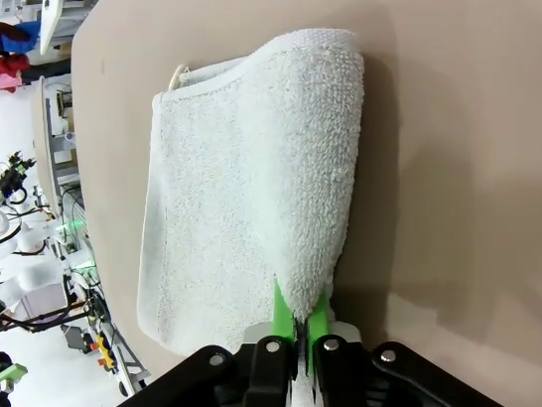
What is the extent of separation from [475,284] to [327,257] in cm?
5.7

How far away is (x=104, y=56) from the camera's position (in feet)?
1.286

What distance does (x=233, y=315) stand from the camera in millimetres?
196

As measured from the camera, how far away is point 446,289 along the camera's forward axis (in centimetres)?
12.6

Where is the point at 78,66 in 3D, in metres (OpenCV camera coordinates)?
(-0.327, -0.231, 0.524)

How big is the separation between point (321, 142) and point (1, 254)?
209.2 centimetres

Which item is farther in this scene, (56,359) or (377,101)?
(56,359)

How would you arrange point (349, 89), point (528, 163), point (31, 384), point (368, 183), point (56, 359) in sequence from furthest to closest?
point (56, 359) > point (31, 384) > point (368, 183) > point (349, 89) > point (528, 163)

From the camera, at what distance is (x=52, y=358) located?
3.478 m

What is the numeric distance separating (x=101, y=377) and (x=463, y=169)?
14.076ft

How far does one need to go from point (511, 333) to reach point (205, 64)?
22.0 cm

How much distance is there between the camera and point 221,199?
0.620ft

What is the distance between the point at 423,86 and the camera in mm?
117

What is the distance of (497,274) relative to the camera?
0.355 ft

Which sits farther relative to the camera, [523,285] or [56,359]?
[56,359]

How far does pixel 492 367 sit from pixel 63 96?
17.434ft

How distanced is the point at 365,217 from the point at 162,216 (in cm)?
14.0

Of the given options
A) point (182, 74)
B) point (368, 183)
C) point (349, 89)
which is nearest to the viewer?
point (349, 89)

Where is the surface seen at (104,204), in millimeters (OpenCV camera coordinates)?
(-250, 2, 506)

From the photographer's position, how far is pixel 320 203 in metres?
0.127

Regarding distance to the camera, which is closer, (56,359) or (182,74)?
(182,74)

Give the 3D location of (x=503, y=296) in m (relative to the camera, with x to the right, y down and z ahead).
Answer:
(0.082, 0.033, 0.107)

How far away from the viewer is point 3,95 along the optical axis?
12.208 ft
